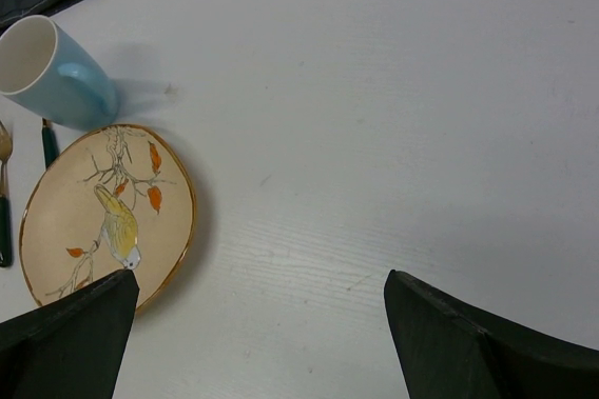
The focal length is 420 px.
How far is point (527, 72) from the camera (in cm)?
31.0
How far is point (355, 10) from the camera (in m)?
0.376
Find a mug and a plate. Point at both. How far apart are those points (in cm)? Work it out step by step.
Mug: pixel (70, 82), depth ~ 37.1 cm
Plate: pixel (112, 206), depth ~ 40.8 cm
Gap across the image ~ 11.4 cm
Depth gap = 40.8 - 37.1 = 3.7 cm
Straight-line distance = sqrt(gap across the image**2 + depth gap**2) = sqrt(11.4**2 + 3.7**2) = 12.0 cm
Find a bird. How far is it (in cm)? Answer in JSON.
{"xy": [119, 226], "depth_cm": 39.9}
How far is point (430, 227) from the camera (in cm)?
30.3
